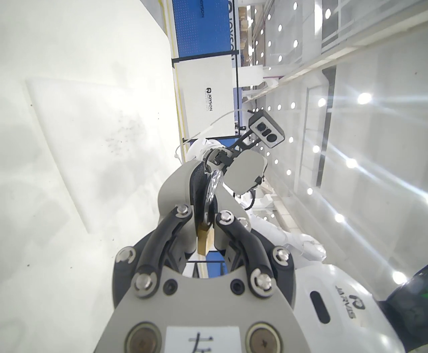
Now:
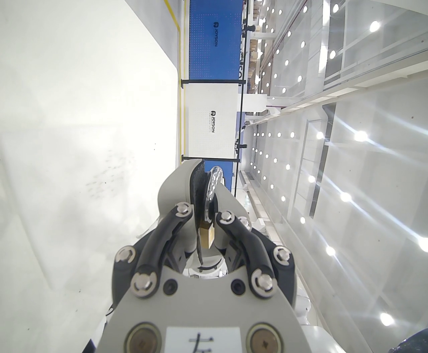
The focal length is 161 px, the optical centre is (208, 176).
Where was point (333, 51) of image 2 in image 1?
[328, 10]
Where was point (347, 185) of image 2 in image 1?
[353, 151]
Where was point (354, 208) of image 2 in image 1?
[362, 173]
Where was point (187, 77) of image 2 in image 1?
[177, 55]
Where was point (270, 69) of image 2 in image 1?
[263, 37]
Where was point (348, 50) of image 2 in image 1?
[344, 7]
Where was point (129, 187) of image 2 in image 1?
[142, 150]
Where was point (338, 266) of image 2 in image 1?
[348, 231]
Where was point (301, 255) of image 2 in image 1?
[310, 224]
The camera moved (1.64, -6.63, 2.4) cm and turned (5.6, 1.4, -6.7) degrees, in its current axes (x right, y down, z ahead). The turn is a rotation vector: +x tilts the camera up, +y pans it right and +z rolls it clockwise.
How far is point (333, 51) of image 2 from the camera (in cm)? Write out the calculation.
In image 1: (328, 10)
Lens distortion: too large to triangulate
Estimated depth ~ 354.3 cm
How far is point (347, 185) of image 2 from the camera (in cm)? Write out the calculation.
In image 1: (353, 151)
Lens distortion: too large to triangulate
Estimated depth ~ 378.7 cm
